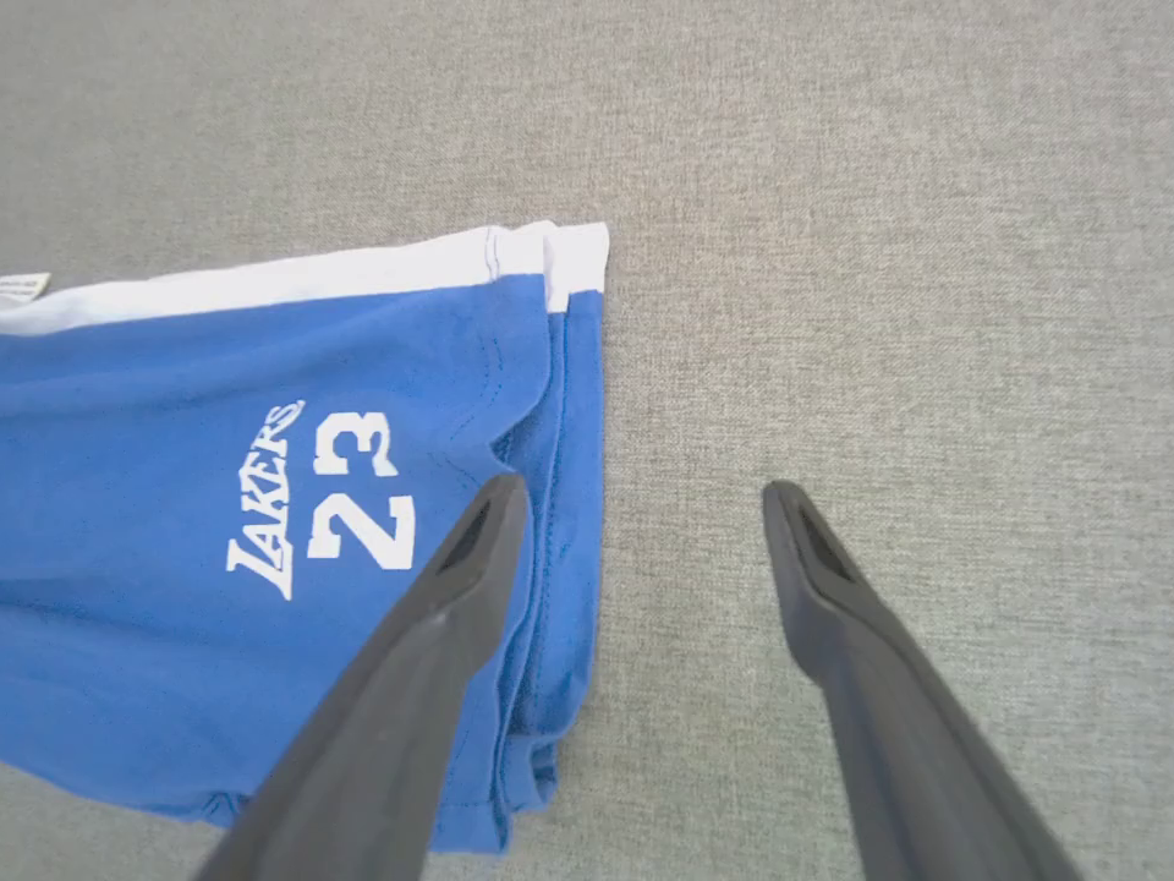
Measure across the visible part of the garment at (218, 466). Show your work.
Physical size ≈ 15.6 cm
Edges: (210, 819), (223, 270)
Size in pixels = √((223 − 210)² + (819 − 270)²) = 549 px
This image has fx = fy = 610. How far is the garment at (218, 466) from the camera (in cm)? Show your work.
Distance from the camera = focal length × physical size ÷ size in pixels = 610 × 15.6 ÷ 549 = 17.3 cm
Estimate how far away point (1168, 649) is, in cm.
12.7
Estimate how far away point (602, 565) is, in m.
0.15
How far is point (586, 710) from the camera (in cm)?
15.0
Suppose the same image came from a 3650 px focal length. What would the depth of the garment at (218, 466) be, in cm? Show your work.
Distance from the camera = focal length × physical size ÷ size in pixels = 3650 × 15.6 ÷ 549 = 103.7 cm
